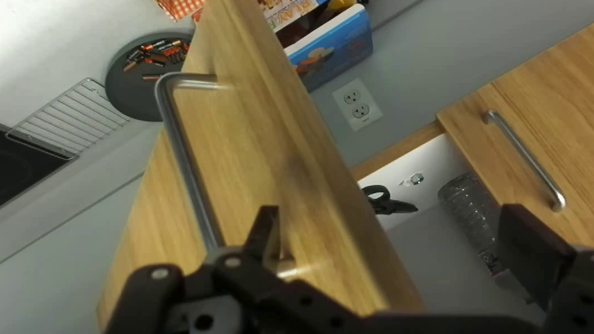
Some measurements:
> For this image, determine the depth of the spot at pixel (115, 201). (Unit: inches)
41.5 inches.
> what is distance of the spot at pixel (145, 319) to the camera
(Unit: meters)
0.093 meters.
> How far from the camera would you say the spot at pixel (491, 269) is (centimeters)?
55.7 centimeters.
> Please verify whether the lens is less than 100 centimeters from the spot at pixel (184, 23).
Yes.
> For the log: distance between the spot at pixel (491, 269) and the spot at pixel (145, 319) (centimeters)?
56.3 centimeters.
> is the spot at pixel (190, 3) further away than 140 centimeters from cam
No.
